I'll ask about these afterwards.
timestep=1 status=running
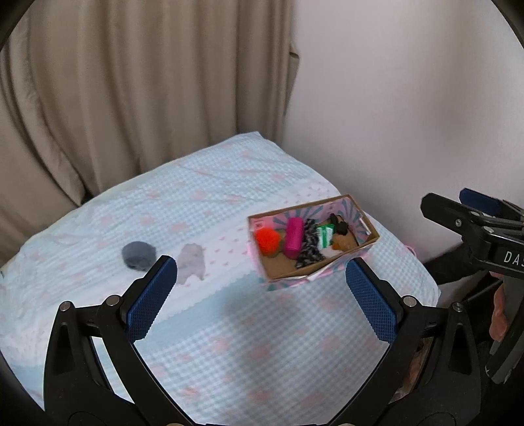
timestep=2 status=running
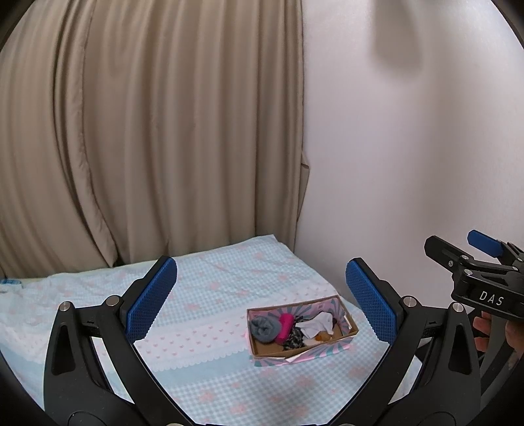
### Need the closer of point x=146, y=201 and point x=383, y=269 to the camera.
point x=383, y=269

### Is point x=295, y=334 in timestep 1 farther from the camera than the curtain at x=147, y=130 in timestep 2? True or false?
False

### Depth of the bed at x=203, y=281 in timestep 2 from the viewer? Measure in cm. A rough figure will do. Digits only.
76

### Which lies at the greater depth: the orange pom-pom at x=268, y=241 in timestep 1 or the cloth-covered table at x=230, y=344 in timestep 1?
orange pom-pom

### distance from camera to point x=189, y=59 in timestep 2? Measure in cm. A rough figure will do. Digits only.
67

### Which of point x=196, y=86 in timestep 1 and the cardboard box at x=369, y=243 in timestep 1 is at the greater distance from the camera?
point x=196, y=86 in timestep 1

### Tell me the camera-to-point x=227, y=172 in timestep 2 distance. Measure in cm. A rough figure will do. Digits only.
96

